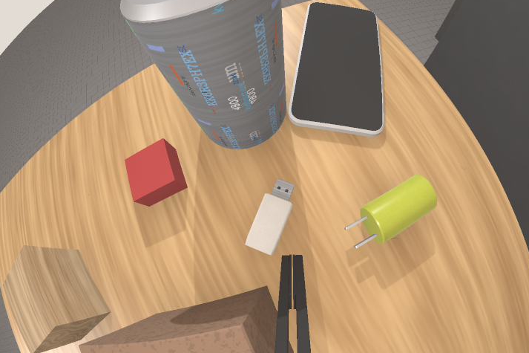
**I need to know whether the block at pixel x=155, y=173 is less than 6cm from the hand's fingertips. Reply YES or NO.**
NO

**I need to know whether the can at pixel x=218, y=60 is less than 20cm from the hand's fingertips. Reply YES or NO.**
YES

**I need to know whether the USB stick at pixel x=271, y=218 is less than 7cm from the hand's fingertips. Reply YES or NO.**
YES

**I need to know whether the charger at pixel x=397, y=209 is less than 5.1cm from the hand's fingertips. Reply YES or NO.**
NO

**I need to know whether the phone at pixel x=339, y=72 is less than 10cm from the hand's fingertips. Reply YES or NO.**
NO

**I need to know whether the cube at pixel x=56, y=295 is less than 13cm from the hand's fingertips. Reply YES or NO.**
NO

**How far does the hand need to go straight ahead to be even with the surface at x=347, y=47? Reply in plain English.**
The surface at x=347, y=47 is 7.2cm ahead.

